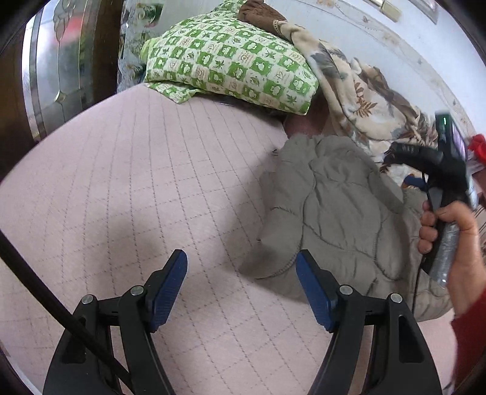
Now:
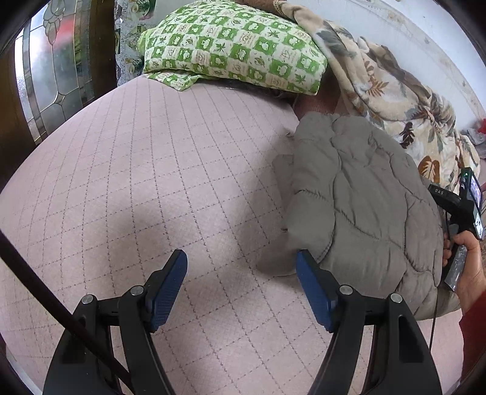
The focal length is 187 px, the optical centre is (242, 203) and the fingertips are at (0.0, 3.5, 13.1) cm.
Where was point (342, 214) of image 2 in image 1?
[310, 228]
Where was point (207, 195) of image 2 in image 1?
[200, 205]
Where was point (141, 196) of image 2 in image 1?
[140, 202]
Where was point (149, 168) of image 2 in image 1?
[147, 177]
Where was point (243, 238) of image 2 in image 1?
[230, 245]
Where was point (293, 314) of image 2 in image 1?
[273, 314]
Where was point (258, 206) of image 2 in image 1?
[244, 217]
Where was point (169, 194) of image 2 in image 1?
[165, 202]
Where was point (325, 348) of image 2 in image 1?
[303, 346]
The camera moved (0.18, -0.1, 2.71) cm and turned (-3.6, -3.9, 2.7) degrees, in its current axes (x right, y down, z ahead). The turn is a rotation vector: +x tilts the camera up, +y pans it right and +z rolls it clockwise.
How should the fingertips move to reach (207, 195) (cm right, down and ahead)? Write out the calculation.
Match in image 1: (200, 205)
Lens distortion: small
Without the rotation = (200, 205) rotated by (3.6, 3.9, -2.7) degrees = (213, 195)
Disparity in x = 213 - 207 = 6 px, too small to triangulate
Depth by eye ≈ 22.6 cm
Right of the camera = (x - centre x) × depth / focal length = (207 - 242) × 22.6 / 187 = -4.2 cm
Down from the camera = (y - centre y) × depth / focal length = (195 - 203) × 22.6 / 187 = -1.0 cm
Offset = (right, down, depth) - fingertips = (-4.2, -1.0, 22.6) - (0.0, 3.5, 13.1) = (-4.2, -4.5, 9.5) cm
Would closing now pinch that exact spot? no
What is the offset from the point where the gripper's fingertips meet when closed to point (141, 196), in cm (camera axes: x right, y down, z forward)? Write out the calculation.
Match in image 1: (140, 202)
Lens distortion: too large to triangulate
Depth by eye ≈ 20.3 cm
Right of the camera ≈ -12.2 cm
Down from the camera ≈ -0.8 cm
Offset = (right, down, depth) - fingertips = (-12.2, -0.8, 20.3) - (0.0, 3.5, 13.1) = (-12.2, -4.3, 7.2) cm
Would closing now pinch that exact spot? no
